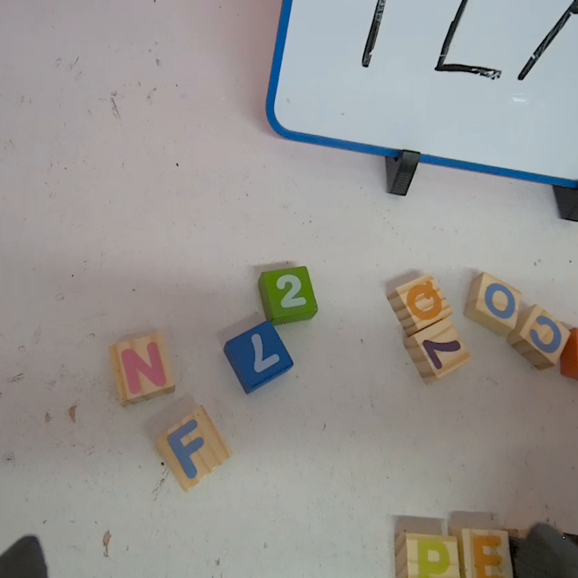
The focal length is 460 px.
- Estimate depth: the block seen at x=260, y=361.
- 0.257m.
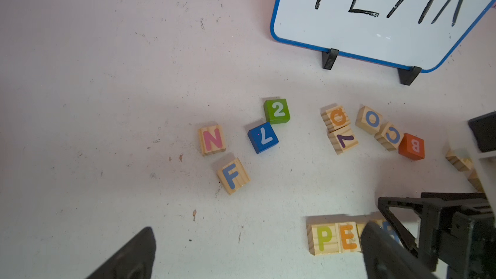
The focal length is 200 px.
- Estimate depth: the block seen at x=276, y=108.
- 0.269m.
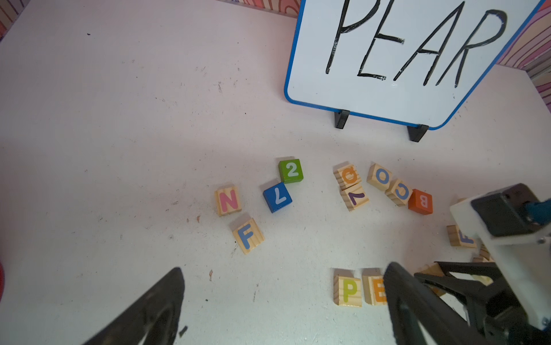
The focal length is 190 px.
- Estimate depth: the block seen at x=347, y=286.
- 0.236m.
